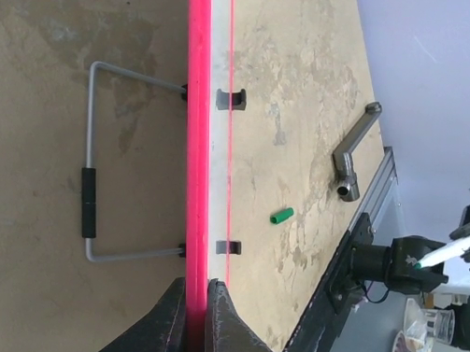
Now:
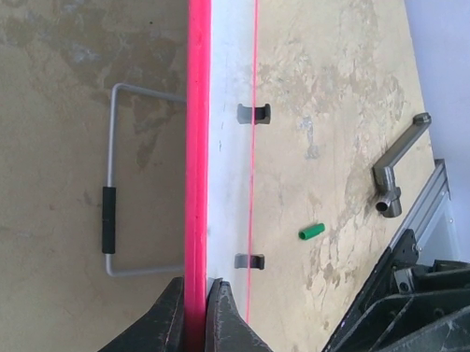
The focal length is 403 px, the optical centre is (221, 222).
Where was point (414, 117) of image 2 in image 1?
[366, 106]
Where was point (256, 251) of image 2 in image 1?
[233, 237]
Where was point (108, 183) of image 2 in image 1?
[88, 164]
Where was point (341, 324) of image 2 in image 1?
[309, 305]
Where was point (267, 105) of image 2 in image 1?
[243, 91]
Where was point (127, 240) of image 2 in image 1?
[109, 225]
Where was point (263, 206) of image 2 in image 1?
[237, 192]
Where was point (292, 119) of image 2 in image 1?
[262, 105]
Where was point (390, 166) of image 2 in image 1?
[348, 152]
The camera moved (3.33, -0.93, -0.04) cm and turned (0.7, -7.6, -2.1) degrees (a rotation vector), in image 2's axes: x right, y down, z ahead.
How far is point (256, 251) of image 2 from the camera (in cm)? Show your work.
In image 1: (233, 237)
Lens distortion: small
With the camera's turn undone = (233, 237) rotated by (-0.7, 7.6, 2.1) degrees = (286, 244)
Shift in x = 286 - 256 = 30 px
Pixels from centre = 286 - 221 = 65 px
Depth = (focal length × move right - pixels from centre × move ahead) / shift = (403 × 3.33 - 65 × (-0.04)) / 30 = (1341.99 - (-2.6)) / 30 = 1344.59 / 30 = 44.8 cm
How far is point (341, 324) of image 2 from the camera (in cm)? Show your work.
In image 1: (309, 305)
Lens distortion: small
With the camera's turn undone = (309, 305) rotated by (-0.7, 7.6, 2.1) degrees = (364, 318)
Shift in x = 364 - 341 = 23 px
Pixels from centre = 364 - 221 = 143 px
Depth = (focal length × move right - pixels from centre × move ahead) / shift = (403 × 3.33 - 143 × (-0.04)) / 23 = (1341.99 - (-5.72)) / 23 = 1347.71 / 23 = 58.6 cm
